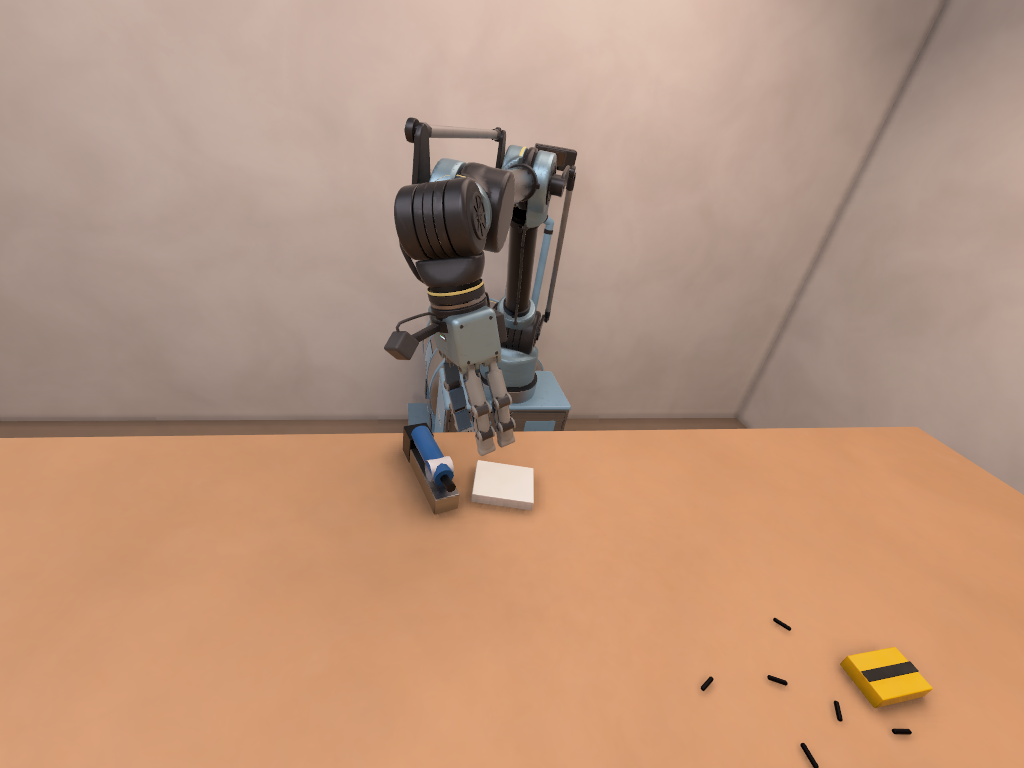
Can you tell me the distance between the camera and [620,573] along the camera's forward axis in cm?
62.7

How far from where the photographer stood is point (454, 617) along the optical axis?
536 millimetres

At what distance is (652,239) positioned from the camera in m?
2.029

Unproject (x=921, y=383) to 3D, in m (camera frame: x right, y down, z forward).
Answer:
(1.643, -0.002, 1.826)

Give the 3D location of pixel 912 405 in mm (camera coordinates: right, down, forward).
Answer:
(1633, 88, 1856)

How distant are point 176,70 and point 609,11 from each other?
1.396 meters

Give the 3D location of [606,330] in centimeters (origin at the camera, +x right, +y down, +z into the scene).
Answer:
(46.3, -26.2, 223.1)

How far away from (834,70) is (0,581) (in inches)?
106.20

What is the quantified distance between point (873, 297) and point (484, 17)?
76.58 inches

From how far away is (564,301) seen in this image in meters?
2.095

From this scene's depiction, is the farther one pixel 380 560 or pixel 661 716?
pixel 380 560

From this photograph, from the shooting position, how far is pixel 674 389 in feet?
8.335

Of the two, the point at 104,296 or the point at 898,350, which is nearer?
the point at 104,296

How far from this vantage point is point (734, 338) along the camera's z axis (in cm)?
244.1

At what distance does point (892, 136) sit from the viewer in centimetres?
194.7

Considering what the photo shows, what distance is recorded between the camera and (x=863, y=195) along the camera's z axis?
2061 millimetres

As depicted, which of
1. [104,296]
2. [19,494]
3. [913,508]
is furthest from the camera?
[104,296]

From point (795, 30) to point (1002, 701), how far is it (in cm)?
211.6

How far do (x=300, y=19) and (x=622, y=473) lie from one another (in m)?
1.626

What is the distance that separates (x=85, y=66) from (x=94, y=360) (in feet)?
3.345

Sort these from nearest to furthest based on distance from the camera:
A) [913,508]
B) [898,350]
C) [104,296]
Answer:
1. [913,508]
2. [104,296]
3. [898,350]

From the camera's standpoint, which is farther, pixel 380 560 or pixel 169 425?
pixel 169 425

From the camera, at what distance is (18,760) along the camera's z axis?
14.71 inches
